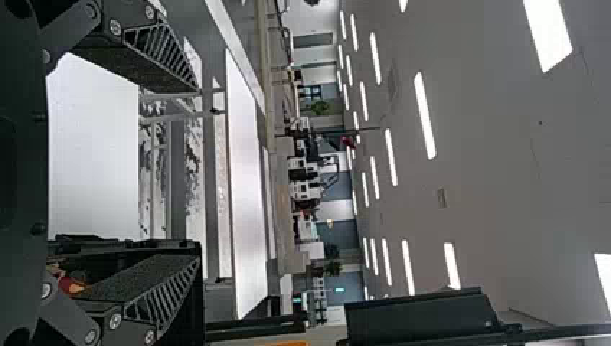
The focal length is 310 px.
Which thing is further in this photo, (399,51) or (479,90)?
(399,51)

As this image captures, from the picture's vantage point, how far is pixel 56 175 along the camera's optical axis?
44.2 cm

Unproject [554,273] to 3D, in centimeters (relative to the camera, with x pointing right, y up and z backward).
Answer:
(173.8, -72.6, -221.3)

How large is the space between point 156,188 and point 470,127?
2.952 m

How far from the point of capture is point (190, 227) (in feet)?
8.350

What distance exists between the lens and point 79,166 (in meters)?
0.486

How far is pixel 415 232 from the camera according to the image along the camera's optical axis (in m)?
5.443

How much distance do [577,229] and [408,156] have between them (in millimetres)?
3502

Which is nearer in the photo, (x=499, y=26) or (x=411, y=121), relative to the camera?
(x=499, y=26)

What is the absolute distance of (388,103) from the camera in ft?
20.657

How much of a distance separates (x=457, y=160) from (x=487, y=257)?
1.096 meters

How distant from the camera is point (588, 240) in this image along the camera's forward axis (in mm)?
1886

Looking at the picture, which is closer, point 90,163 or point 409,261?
point 90,163

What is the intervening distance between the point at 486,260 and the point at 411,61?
3.065m

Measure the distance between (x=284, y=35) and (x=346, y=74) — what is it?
1.847 metres

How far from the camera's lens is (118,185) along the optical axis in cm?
57.3

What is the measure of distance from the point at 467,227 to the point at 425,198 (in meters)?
1.303

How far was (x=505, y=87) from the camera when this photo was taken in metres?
2.553

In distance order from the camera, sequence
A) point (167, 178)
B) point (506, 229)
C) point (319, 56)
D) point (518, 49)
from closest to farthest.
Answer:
point (167, 178)
point (518, 49)
point (506, 229)
point (319, 56)

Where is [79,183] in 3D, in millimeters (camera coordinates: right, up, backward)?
(-358, -19, -482)

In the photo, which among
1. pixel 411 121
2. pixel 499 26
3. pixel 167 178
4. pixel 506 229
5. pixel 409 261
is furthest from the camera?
pixel 409 261

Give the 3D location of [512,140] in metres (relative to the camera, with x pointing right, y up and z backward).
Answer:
(1.645, 0.253, -2.533)

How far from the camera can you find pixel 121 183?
0.583 metres
